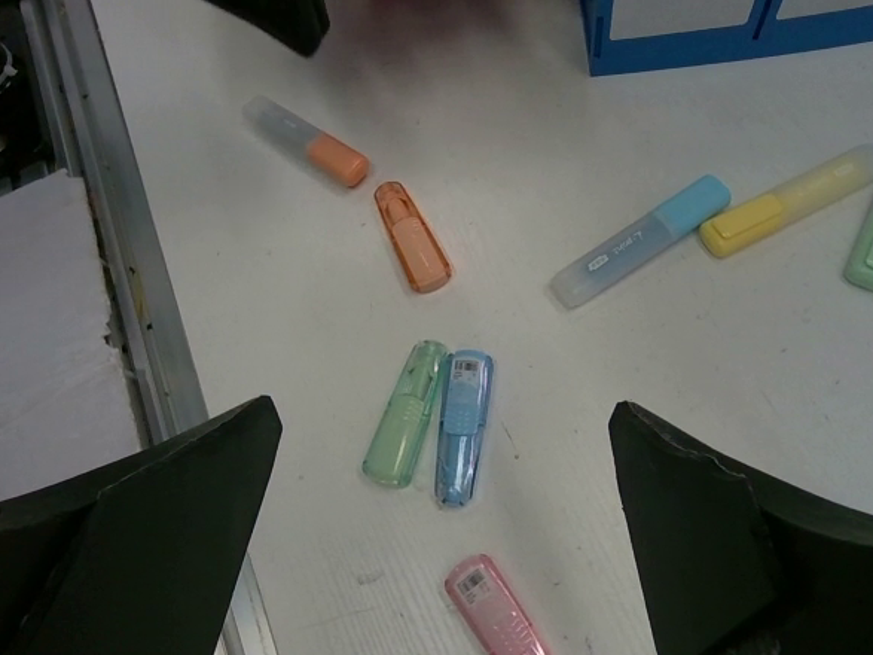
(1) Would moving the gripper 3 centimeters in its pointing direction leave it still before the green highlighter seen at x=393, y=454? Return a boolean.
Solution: True
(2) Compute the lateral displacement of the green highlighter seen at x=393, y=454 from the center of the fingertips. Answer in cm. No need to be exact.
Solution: Around 3 centimeters to the left.
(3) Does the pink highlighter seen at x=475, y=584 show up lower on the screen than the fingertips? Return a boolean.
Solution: True.
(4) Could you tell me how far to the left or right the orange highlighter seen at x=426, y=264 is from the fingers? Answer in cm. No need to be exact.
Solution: From here, 2 centimeters to the left.
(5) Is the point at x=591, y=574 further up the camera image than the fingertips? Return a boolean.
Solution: False.
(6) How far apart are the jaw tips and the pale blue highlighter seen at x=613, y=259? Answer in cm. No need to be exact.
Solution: 22 centimeters from the fingertips.
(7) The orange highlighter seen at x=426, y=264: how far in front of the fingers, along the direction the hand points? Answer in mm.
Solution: Around 182 millimeters to go.
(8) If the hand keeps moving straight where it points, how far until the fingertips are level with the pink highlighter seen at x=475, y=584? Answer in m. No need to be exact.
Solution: That'd be 0.01 meters.
